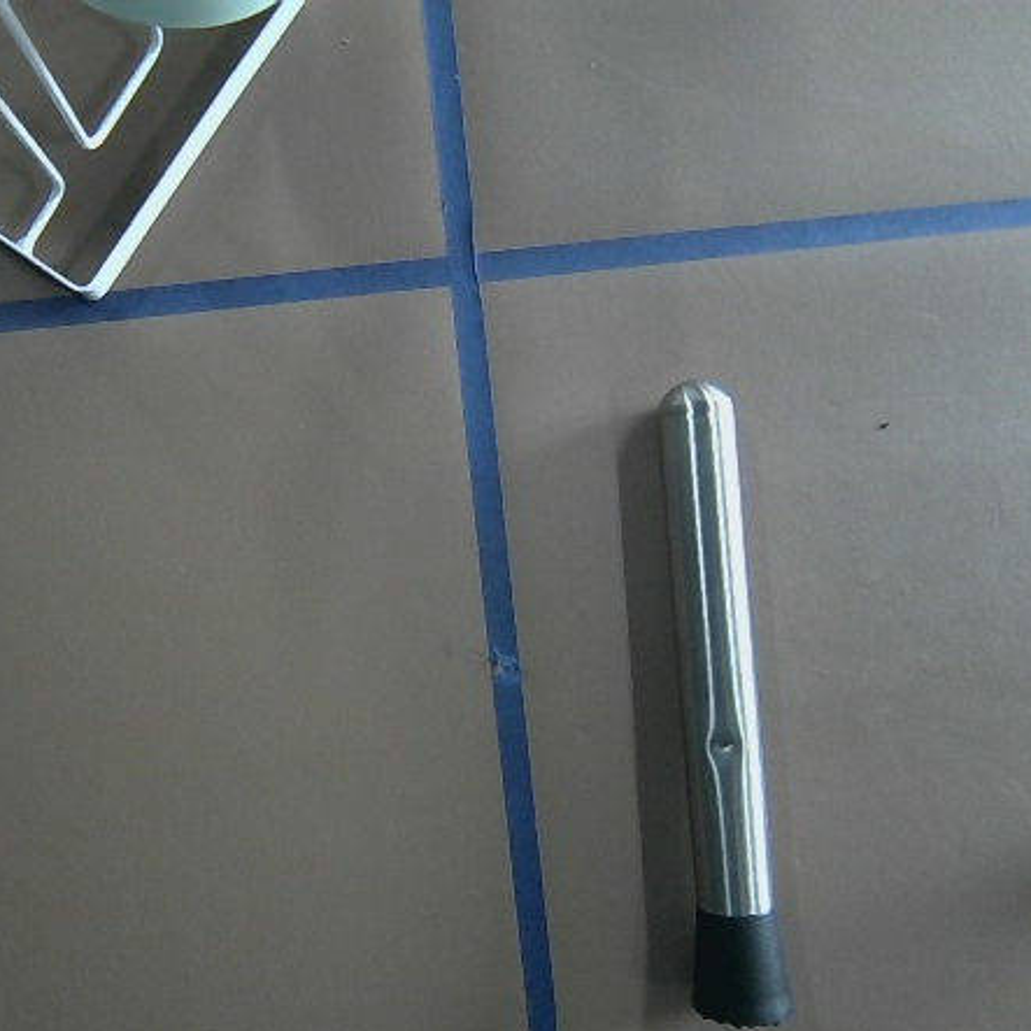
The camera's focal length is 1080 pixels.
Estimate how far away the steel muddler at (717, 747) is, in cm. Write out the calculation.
Physical size ≈ 20.9 cm
Edge pixels: (682, 385), (745, 1027)
Size in the image = √((745 − 682)² + (1027 − 385)²) = 645 px
Distance from the camera = focal length × physical size / size in the image = 1080 × 20.9 / 645 = 35.0 cm
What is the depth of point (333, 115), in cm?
35.8
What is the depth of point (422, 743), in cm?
36.5
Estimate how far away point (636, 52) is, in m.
0.361
